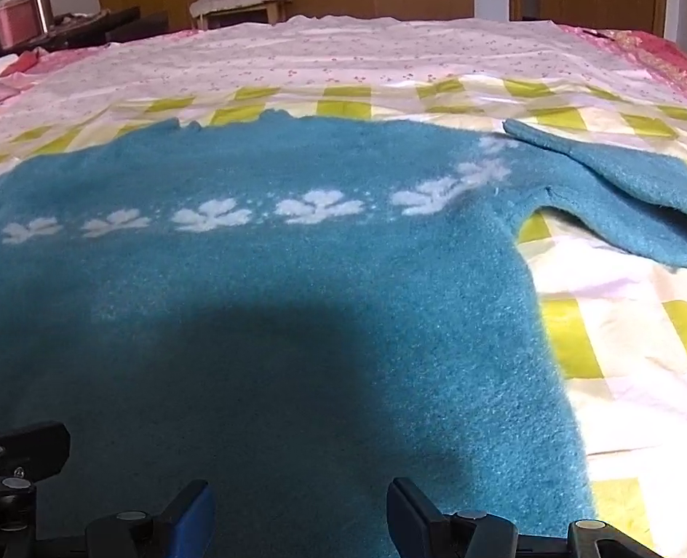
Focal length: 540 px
In the actual world, the surface at <225, 74> is how far from the surface at <600, 81> (inches)? A rough figure will do. Reply in plain English. Between the surface at <225, 74> and the surface at <600, 81>, the distance is 21 inches.
How much farther away does the surface at <225, 74> sit than the surface at <167, 429> (inches)? A rough figure will do. Reply in plain English. How much farther the surface at <225, 74> is than the surface at <167, 429> from the camera: 22 inches.
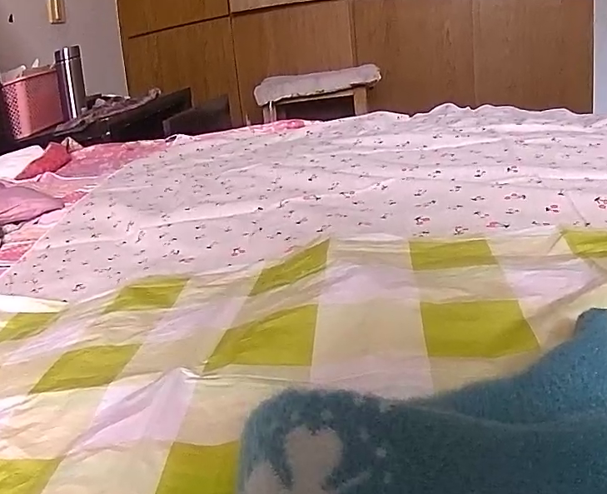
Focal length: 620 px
In the actual world, the surface at <410, 418> is how far from the surface at <118, 22> (inches)? A rough figure will do. Reply in plain English. Between the surface at <410, 418> and the surface at <118, 22>, the distance is 93 inches.
How much farther away does the surface at <491, 207> sit than the surface at <410, 418> (inches)? A rough figure will do. Reply in plain English. How much farther the surface at <491, 207> is than the surface at <410, 418> from the camera: 13 inches.
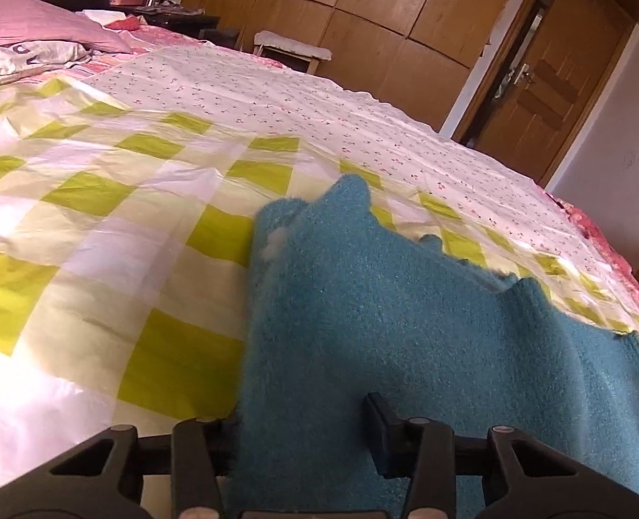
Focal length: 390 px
In the actual world, the surface at <26, 109> is how far from the surface at <195, 482> (inches)? A rough figure will do. Reply in plain English. Between the surface at <26, 109> and the surface at <195, 482>, the distance is 18 inches.
How much farther away does the surface at <594, 209> sit than the surface at <508, 503> (inches)? A rough figure will do. Reply in plain English. How much farther the surface at <594, 209> is than the surface at <508, 503> from the camera: 88 inches.
